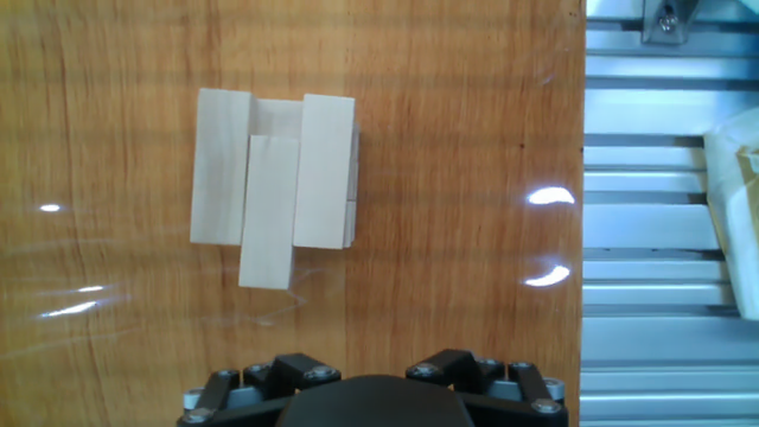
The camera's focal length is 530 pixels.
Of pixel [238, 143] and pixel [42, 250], pixel [238, 143] is higher.
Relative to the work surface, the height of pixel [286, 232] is 4 inches.
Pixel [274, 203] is 4 inches above the work surface.
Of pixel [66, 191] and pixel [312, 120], pixel [66, 191] is lower.
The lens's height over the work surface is 14 inches.
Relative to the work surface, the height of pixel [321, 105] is 4 inches.
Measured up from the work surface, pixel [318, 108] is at 4 inches.
